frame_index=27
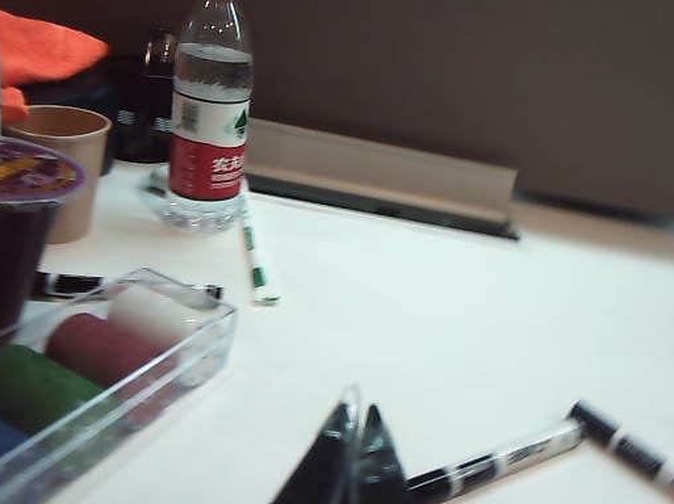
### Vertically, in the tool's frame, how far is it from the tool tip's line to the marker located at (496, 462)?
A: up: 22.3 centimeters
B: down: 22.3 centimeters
B

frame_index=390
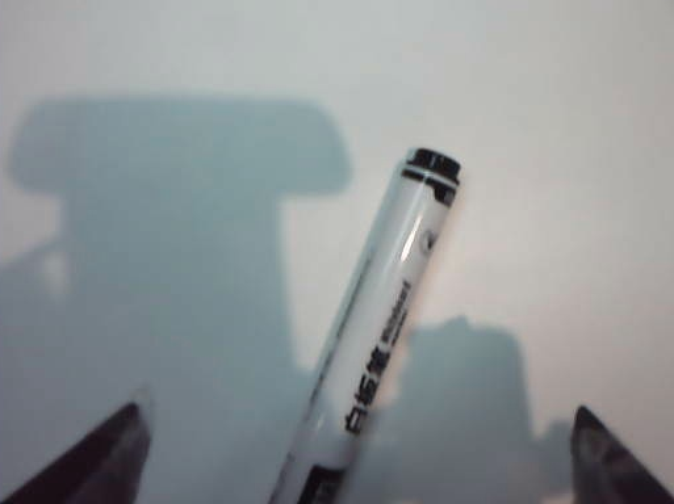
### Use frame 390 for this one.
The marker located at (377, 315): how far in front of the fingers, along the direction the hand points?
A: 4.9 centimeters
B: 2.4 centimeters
A

